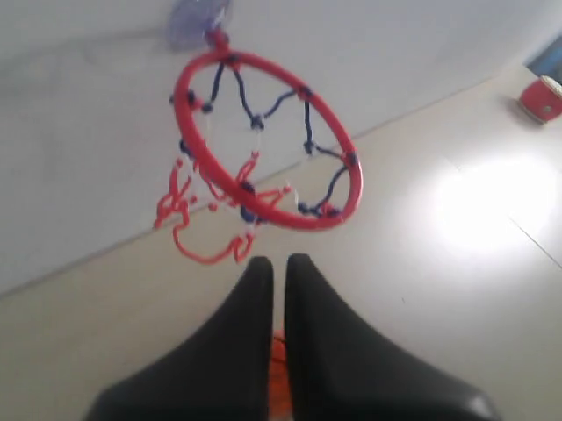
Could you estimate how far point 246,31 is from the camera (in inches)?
9.33

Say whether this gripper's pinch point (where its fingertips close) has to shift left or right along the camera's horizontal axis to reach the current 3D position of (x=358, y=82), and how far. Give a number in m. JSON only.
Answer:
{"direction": "right", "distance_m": 0.081}

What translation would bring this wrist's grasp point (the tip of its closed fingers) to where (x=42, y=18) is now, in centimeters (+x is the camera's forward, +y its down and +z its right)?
(3.8, -9.4, -8.7)

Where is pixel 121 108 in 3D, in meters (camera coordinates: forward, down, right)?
(0.227, -0.043, -0.082)

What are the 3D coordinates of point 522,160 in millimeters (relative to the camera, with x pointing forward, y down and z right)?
(1031, -73, 573)

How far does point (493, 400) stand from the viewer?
1.573 feet

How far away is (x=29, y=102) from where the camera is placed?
0.185 meters

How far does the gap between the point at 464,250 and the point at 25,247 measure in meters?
0.579

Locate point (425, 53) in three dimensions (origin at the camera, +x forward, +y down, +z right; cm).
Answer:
(54.5, -17.2, 18.3)

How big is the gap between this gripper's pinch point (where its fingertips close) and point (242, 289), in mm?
29

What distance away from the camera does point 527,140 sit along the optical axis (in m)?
1.151

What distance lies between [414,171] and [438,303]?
26.5 cm

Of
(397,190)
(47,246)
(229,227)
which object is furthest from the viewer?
(397,190)

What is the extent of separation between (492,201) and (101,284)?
70.8 centimetres

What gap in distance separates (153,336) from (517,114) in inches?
49.92

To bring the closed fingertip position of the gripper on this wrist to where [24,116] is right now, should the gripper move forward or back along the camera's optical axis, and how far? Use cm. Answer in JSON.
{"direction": "forward", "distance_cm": 7.0}

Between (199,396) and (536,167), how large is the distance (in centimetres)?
117.6

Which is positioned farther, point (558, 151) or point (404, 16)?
point (558, 151)

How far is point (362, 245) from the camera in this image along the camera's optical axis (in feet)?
1.789

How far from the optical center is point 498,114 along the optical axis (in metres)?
1.181

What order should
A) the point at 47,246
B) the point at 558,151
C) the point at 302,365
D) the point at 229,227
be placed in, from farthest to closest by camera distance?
the point at 558,151 → the point at 229,227 → the point at 47,246 → the point at 302,365

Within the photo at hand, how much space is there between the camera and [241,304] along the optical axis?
0.287 ft

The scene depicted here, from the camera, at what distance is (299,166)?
591mm

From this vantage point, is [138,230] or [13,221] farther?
[138,230]

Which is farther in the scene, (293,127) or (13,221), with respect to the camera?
(293,127)

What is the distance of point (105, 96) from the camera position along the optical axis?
0.212m

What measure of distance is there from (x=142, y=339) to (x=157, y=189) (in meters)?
0.117
